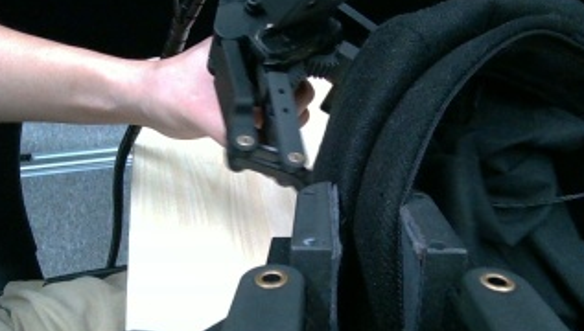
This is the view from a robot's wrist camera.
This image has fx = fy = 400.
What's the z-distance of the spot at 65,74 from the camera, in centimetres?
28 centimetres, roughly.

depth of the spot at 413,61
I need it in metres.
Somewhere near 0.10 metres.

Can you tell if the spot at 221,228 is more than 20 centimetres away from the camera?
yes

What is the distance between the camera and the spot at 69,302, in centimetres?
Maybe 37 centimetres.

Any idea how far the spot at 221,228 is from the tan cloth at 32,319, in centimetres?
It's about 20 centimetres.

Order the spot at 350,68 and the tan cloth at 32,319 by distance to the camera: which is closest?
It looks like the spot at 350,68 is nearer.

